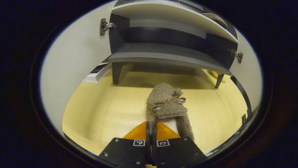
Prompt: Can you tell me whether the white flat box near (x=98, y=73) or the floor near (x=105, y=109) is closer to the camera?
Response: The floor.

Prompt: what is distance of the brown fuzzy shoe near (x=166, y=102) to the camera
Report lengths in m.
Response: 0.13m.

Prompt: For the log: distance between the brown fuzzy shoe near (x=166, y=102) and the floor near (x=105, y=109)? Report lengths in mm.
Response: 187mm.

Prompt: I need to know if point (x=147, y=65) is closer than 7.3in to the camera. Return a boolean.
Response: False

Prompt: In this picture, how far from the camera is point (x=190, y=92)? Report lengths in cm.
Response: 25cm.

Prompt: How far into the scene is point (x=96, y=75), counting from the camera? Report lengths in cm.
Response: 26cm.

